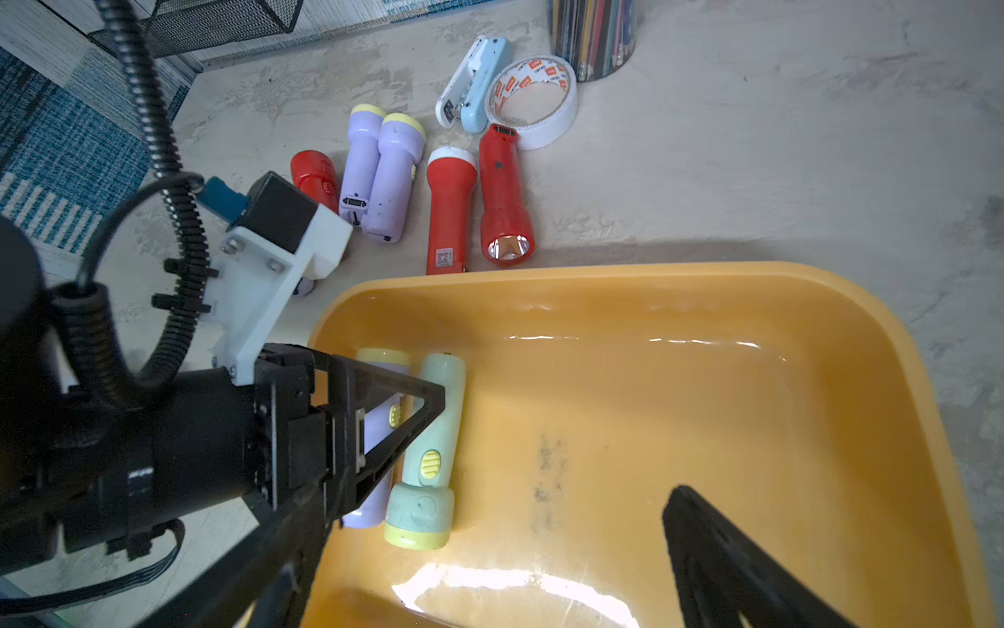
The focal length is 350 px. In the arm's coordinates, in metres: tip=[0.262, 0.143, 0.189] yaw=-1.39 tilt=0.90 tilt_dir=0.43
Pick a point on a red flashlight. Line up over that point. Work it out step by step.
Red flashlight: at (507, 227)
Going straight down, the gripper lands at: (571, 487)
Offset right in the image ≈ -0.034 m
Offset up in the image ≈ 0.182 m
Image right, in the arm's axes = (cos(yaw), sin(yaw)) = (cos(-1.39), sin(-1.39)) = (0.180, -0.984)
Image up, in the arm's axes = (-sin(yaw), cos(yaw)) = (0.984, 0.180)
Move = offset right * image right + offset up * image up = -0.034 * (0.180, -0.984) + 0.182 * (0.984, 0.180) = (0.173, 0.066) m
Goal = tip + move = (0.262, 0.143) + (0.173, 0.066) = (0.435, 0.209) m
Length of the move = sqrt(0.173^2 + 0.066^2) = 0.185 m
Lined up already (within 0.02 m)? 0.185 >= 0.02, so no
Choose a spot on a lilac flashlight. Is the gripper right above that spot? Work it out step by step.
Lilac flashlight: at (402, 134)
Going straight down, the gripper lands at: (571, 487)
Offset right in the image ≈ -0.142 m
Offset up in the image ≈ 0.303 m
Image right, in the arm's axes = (cos(yaw), sin(yaw)) = (cos(-1.39), sin(-1.39)) = (0.180, -0.984)
Image up, in the arm's axes = (-sin(yaw), cos(yaw)) = (0.984, 0.180)
Move = offset right * image right + offset up * image up = -0.142 * (0.180, -0.984) + 0.303 * (0.984, 0.180) = (0.273, 0.194) m
Goal = tip + move = (0.262, 0.143) + (0.273, 0.194) = (0.535, 0.337) m
Length of the move = sqrt(0.273^2 + 0.194^2) = 0.335 m
Lined up (within 0.02 m)? 0.335 >= 0.02, so no
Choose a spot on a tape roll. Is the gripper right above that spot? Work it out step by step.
Tape roll: at (545, 68)
Going straight down, the gripper lands at: (571, 487)
Offset right in the image ≈ 0.004 m
Offset up in the image ≈ 0.364 m
Image right, in the arm's axes = (cos(yaw), sin(yaw)) = (cos(-1.39), sin(-1.39)) = (0.180, -0.984)
Image up, in the arm's axes = (-sin(yaw), cos(yaw)) = (0.984, 0.180)
Move = offset right * image right + offset up * image up = 0.004 * (0.180, -0.984) + 0.364 * (0.984, 0.180) = (0.359, 0.062) m
Goal = tip + move = (0.262, 0.143) + (0.359, 0.062) = (0.621, 0.205) m
Length of the move = sqrt(0.359^2 + 0.062^2) = 0.364 m
Lined up (within 0.02 m)? 0.364 >= 0.02, so no
